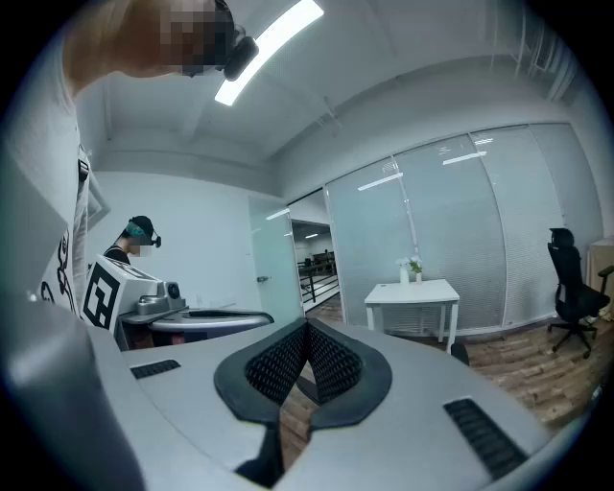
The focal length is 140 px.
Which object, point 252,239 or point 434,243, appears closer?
point 434,243

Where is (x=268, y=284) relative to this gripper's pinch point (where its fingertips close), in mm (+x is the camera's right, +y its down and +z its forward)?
(-632, 597, 2145)

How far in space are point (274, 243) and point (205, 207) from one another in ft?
4.02

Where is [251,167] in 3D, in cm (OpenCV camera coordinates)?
(-103.1, -142.3, 239.7)

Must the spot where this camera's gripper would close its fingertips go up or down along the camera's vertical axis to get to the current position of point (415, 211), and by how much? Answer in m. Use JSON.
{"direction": "up", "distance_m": 0.446}

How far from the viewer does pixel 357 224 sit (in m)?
1.96

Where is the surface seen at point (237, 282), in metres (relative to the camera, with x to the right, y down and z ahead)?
(-0.996, 0.542, 1.902)

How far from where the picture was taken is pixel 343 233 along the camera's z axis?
209.2cm

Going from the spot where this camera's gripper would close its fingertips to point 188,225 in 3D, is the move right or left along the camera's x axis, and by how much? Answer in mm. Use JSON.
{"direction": "left", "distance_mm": 1515}

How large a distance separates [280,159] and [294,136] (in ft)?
2.01

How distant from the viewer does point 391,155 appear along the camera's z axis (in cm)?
155.9

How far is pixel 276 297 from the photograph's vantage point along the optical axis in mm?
2319

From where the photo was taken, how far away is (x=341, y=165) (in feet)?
6.62

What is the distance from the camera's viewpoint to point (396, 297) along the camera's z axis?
116.4 centimetres

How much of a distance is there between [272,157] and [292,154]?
46.3cm

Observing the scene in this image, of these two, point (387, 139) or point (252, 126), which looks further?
point (252, 126)

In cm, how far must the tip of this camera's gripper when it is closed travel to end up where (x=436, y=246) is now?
193.6

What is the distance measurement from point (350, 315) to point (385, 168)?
2.17 meters

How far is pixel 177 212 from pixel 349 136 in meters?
2.65

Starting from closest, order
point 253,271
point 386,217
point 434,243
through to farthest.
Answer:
point 434,243 < point 386,217 < point 253,271

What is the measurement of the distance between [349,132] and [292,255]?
2.33m

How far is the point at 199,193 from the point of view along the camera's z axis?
65.74 inches

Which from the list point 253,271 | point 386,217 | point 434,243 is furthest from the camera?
point 253,271

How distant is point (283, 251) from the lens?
2.60 m

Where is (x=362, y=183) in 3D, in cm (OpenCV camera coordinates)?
(76.1, -84.9, 186.9)

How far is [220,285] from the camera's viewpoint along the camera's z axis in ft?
5.66

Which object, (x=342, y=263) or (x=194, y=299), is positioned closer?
(x=194, y=299)
